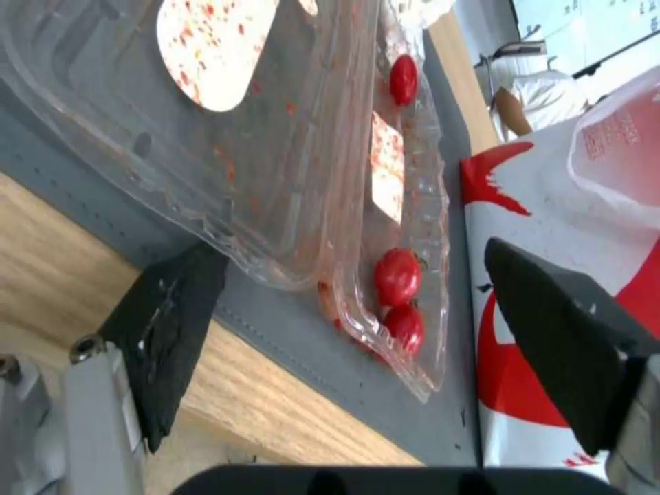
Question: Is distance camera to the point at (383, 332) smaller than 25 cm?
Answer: Yes

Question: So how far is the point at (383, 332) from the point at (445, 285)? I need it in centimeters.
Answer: ~7.7 cm

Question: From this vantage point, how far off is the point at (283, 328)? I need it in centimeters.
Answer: ~14.0 cm

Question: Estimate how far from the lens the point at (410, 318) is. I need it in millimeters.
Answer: ~179 mm

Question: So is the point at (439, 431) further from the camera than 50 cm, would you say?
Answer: No

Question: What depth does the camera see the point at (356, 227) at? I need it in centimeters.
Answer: ~13.9 cm

